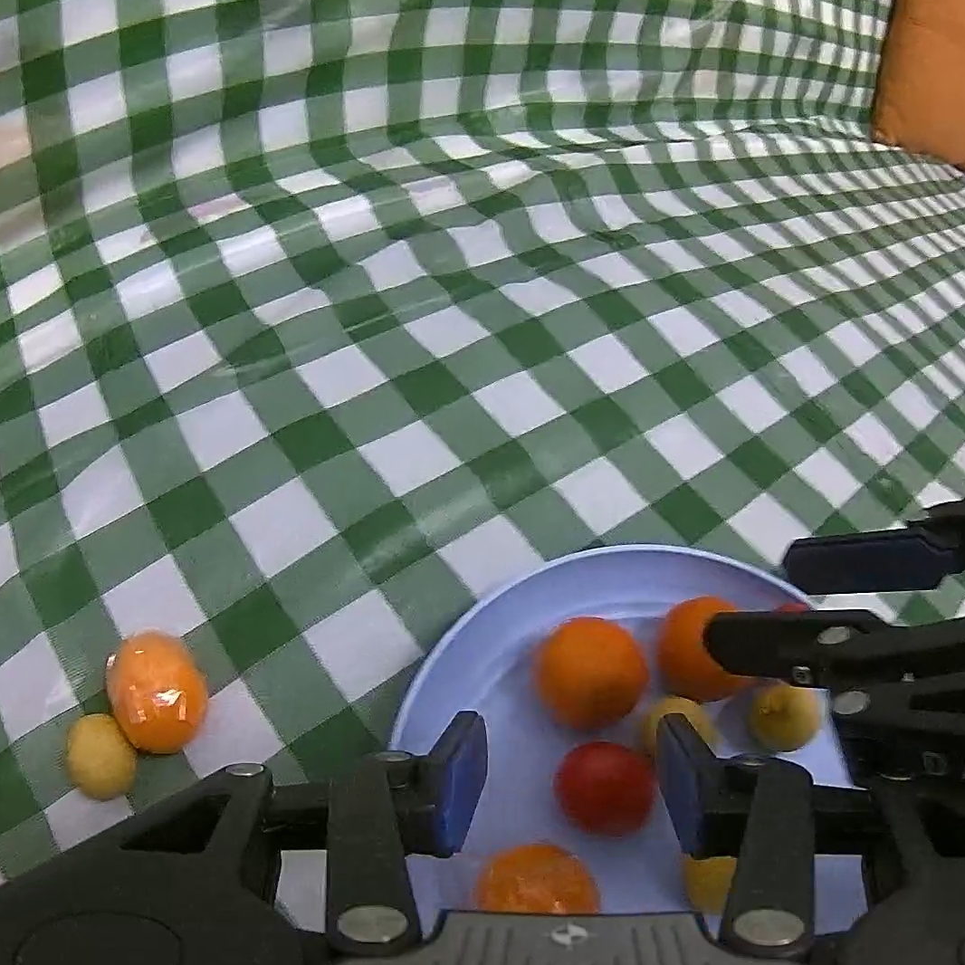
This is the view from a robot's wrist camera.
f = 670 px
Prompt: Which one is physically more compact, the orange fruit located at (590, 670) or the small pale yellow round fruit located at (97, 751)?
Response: the small pale yellow round fruit

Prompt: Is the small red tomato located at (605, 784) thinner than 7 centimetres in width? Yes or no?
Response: yes

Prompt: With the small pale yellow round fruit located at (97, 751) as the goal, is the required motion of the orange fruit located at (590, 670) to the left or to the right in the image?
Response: left

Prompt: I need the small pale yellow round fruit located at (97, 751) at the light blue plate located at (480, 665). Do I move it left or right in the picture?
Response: right

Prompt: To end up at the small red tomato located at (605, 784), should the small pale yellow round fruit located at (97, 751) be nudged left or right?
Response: right

